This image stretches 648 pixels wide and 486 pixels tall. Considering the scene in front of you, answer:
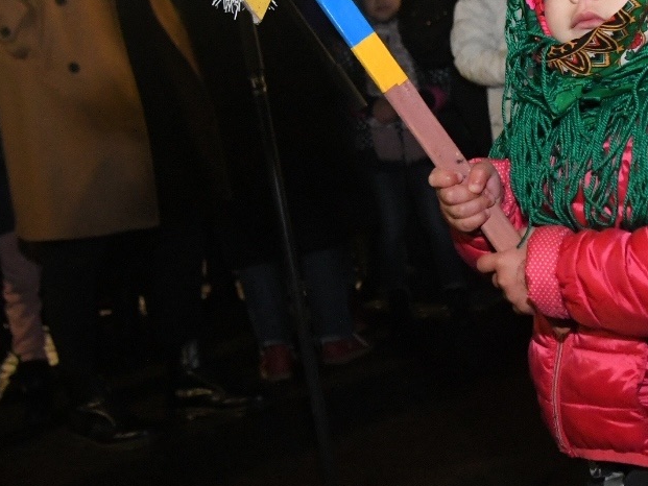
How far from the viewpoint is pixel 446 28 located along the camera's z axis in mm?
5961

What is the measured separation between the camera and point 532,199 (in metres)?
2.16

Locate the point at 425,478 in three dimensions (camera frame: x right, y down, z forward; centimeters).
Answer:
(33, 75, 411)

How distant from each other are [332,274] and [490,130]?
1.00 m

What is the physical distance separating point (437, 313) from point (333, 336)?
0.96 meters

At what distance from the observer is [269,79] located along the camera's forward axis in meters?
5.38

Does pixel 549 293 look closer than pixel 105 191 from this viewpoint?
Yes

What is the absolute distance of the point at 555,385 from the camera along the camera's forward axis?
6.84 ft

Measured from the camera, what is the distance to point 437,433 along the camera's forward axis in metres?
4.57

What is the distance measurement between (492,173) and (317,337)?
4366mm

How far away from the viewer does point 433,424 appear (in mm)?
4694

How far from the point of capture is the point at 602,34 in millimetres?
1878

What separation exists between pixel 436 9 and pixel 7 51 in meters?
2.10

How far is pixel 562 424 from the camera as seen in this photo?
2063mm

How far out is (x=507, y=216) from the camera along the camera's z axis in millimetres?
2106

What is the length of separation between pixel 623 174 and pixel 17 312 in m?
5.00

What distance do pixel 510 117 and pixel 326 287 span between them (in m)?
3.81

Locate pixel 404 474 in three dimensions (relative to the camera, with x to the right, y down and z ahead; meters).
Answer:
(0.27, 0.75, 4.20)

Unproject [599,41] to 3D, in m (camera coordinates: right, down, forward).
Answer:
(0.42, -0.31, 1.89)
